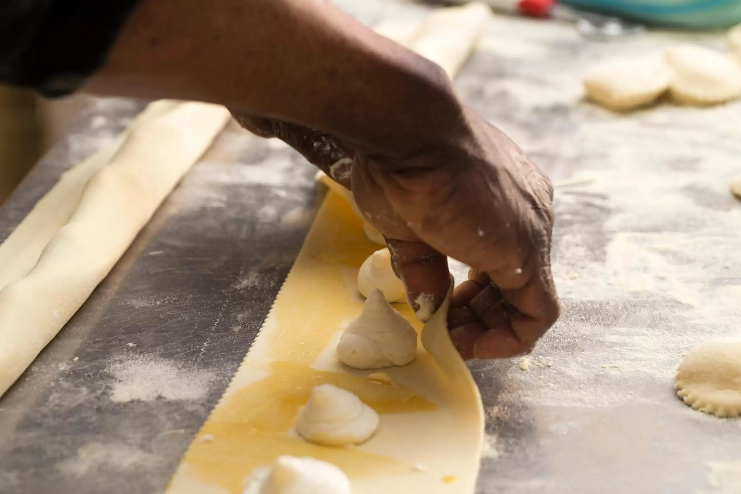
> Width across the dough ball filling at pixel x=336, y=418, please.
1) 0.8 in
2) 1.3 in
2
